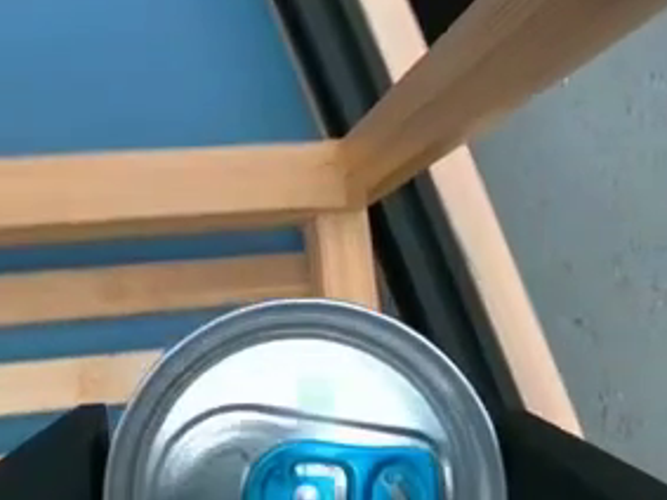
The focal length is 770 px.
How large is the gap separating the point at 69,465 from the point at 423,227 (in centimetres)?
17.7

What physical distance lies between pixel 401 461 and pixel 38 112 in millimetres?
188

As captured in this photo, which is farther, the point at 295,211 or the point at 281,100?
the point at 281,100

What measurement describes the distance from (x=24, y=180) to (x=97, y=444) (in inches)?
5.22

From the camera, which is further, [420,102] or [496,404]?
[496,404]

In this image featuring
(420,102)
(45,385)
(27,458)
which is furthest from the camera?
(45,385)

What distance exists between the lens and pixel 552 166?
116.4 centimetres

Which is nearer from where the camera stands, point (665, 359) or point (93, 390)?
point (93, 390)

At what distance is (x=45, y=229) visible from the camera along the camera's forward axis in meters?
0.203

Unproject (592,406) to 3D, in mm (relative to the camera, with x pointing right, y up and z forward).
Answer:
(358, -221, 1106)

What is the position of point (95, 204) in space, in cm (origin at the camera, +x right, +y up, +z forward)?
(-6.5, 1.3, 20.5)

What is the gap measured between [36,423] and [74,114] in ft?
0.321

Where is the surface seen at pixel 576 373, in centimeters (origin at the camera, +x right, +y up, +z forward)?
(33.6, -17.5, 110.8)

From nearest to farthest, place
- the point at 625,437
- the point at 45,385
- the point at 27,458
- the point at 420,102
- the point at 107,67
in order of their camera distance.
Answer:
the point at 27,458 < the point at 420,102 < the point at 45,385 < the point at 107,67 < the point at 625,437

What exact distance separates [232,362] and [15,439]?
147 mm

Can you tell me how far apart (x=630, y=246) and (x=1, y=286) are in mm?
1090

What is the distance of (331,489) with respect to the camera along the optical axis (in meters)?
0.092

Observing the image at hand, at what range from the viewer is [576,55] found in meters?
0.131

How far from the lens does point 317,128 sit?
260 mm

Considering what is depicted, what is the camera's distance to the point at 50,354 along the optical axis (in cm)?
22.1

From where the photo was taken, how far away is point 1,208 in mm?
198

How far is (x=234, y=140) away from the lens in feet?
0.827

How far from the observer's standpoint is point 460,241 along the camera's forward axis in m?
0.246
